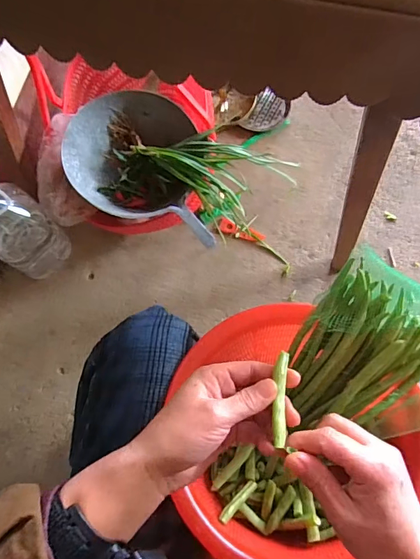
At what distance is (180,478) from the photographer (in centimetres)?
29.0

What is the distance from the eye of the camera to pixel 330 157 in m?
0.923

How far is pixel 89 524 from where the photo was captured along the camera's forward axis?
0.861 feet

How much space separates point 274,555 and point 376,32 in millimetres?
442

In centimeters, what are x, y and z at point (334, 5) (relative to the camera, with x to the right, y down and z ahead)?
(9.5, -20.8, 32.9)

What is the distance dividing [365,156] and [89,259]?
570 mm

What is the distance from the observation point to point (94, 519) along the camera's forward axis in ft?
0.880

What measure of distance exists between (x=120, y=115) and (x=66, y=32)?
41.8cm

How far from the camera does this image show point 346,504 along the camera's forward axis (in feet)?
0.851

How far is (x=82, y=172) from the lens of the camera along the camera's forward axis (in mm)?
733

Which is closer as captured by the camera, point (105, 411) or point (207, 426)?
point (207, 426)

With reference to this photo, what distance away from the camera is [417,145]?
0.932 meters

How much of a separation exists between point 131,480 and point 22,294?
0.685 m

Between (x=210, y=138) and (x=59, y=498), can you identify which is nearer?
(x=59, y=498)

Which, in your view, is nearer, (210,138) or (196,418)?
(196,418)

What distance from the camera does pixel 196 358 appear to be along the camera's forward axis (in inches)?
16.40

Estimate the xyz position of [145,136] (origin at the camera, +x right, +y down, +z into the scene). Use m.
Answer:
(-0.121, -0.269, 0.802)

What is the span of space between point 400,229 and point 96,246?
0.640 meters

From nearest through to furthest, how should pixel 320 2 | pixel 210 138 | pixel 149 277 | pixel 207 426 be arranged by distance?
pixel 207 426 < pixel 320 2 < pixel 210 138 < pixel 149 277

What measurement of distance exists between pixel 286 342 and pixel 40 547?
297mm

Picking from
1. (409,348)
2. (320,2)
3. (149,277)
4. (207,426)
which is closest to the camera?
(207,426)

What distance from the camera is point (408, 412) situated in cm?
38.8

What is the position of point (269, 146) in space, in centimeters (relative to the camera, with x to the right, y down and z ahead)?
(13.1, -29.1, 92.9)
